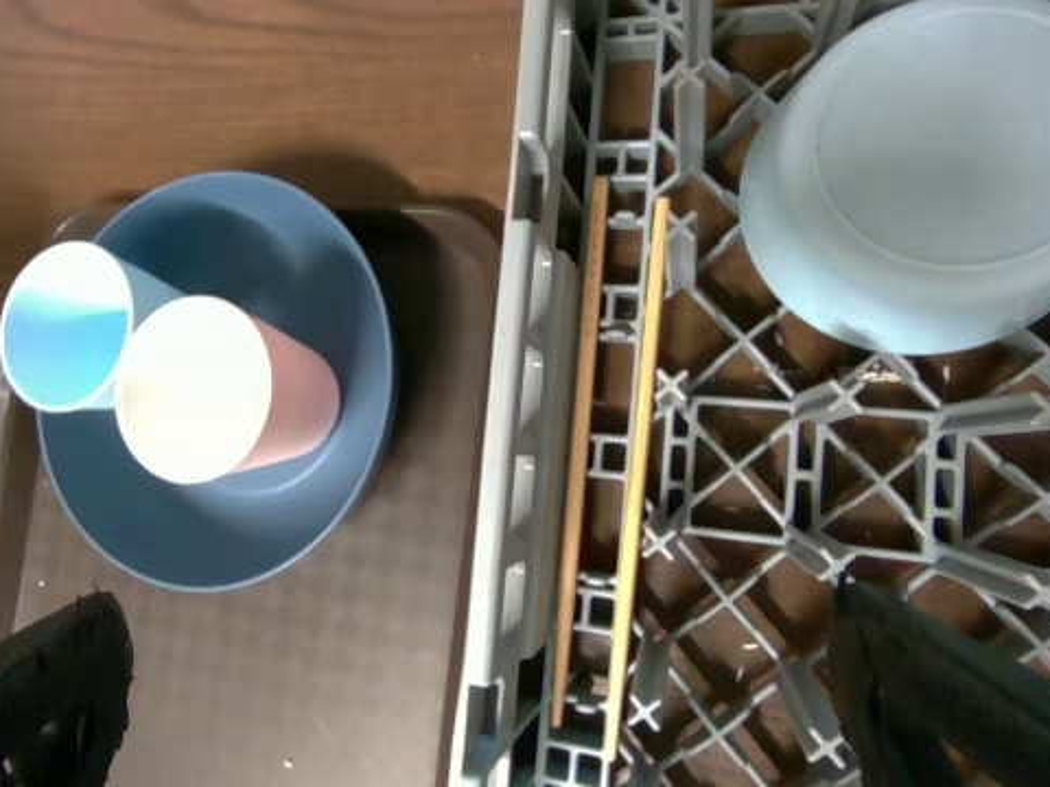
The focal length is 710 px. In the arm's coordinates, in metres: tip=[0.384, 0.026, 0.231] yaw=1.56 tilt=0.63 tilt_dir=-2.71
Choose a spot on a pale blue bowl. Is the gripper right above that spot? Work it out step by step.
Pale blue bowl: at (952, 162)
Where the gripper would land: (618, 536)
Error right in the image ≈ 0.109 m
Error up in the image ≈ 0.117 m
Image right, in the arm's axes = (cos(yaw), sin(yaw)) = (cos(1.56), sin(1.56)) = (0.011, 1.000)
Image up, in the arm's axes = (-sin(yaw), cos(yaw)) = (-1.000, 0.011)
Move = error right × image right + error up × image up = 0.109 × (0.011, 1.000) + 0.117 × (-1.000, 0.011) = (-0.116, 0.110) m
Target = tip + move = (0.384, 0.026) + (-0.116, 0.110) = (0.268, 0.136) m
Length of the move = √((-0.116)² + 0.110²) = 0.160 m
Lined up (within 0.02 m)? 0.160 ≥ 0.02, so no
